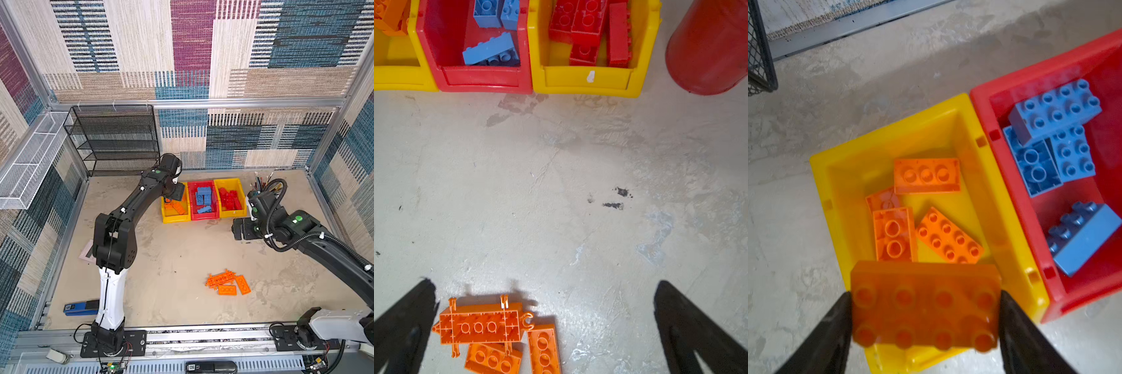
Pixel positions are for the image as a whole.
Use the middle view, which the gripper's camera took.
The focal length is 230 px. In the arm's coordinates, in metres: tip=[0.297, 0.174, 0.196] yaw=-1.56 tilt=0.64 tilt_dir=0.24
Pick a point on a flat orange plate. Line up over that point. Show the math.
Flat orange plate: at (479, 327)
Going straight down, the gripper lands at: (567, 240)
Gap right in the picture ≈ -0.099 m
Gap up in the picture ≈ -0.090 m
Picture right, in the arm's axes = (cos(yaw), sin(yaw)) = (cos(-1.56), sin(-1.56)) = (0.011, -1.000)
Picture up, in the arm's axes = (-sin(yaw), cos(yaw)) = (1.000, 0.011)
Move = gap right × picture right + gap up × picture up = -0.099 × (0.011, -1.000) + (-0.090) × (1.000, 0.011) = (-0.091, 0.098) m
New position = tip + move = (0.297, 0.174) + (-0.091, 0.098) = (0.206, 0.272) m
Length of the move = √((-0.091)² + 0.098²) = 0.134 m
Already lined up (within 0.02 m)? 0.134 ≥ 0.02, so no
